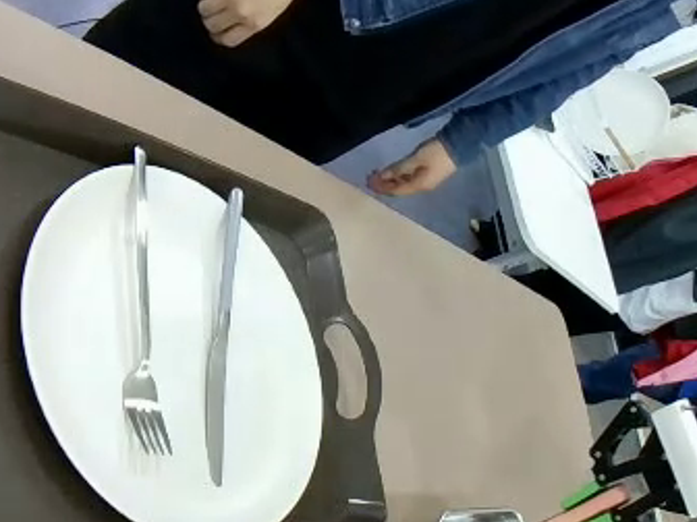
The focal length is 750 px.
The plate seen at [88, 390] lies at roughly 41.1 cm from the camera.
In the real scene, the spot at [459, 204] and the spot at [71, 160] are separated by 279.4 cm, point to point.
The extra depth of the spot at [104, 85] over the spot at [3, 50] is 7.2 cm.
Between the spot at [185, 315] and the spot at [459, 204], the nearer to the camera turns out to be the spot at [185, 315].
